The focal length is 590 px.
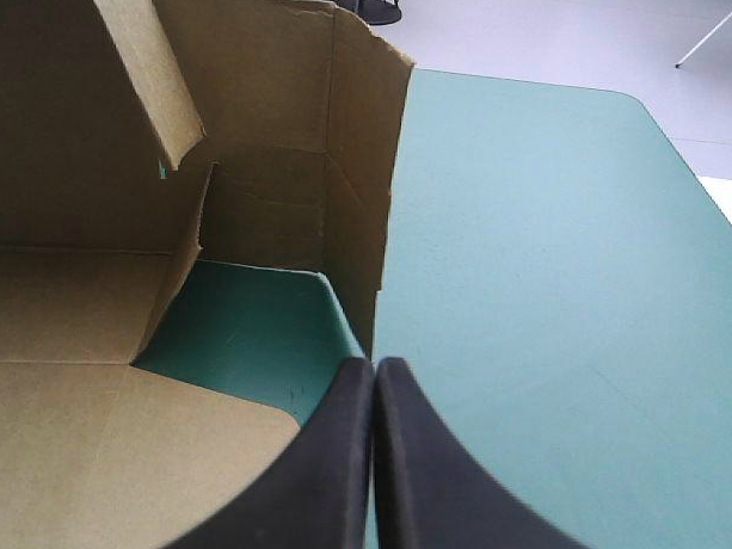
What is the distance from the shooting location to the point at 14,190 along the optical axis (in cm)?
35.5

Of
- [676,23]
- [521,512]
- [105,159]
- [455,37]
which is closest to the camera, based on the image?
[521,512]

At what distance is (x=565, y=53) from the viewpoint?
274.5 centimetres

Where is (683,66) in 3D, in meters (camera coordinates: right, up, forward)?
(1.515, 0.995, 2.790)

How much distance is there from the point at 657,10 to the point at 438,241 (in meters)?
3.765

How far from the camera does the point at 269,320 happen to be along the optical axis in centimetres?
37.2

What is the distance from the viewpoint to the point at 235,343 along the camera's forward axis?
355mm

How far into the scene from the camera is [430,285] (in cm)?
41.5

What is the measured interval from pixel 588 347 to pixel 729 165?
208.1 cm

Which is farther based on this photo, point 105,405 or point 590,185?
point 590,185

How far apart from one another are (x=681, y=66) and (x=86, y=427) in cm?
316.2

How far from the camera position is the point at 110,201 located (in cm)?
36.4

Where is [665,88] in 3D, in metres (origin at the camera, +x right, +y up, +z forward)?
(1.302, 0.808, 2.545)

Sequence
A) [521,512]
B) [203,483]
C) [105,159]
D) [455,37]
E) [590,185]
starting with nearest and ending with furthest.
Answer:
[521,512], [203,483], [105,159], [590,185], [455,37]

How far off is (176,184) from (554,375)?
0.258 meters

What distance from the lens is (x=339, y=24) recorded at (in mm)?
277

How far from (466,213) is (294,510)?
1.433 feet

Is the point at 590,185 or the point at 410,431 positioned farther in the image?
the point at 590,185

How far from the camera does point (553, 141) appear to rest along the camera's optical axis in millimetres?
606

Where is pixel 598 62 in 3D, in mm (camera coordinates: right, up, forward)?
(1077, 981, 2700)

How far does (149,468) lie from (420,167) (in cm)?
34.5

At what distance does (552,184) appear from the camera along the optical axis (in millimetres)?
541

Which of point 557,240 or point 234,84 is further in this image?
point 557,240
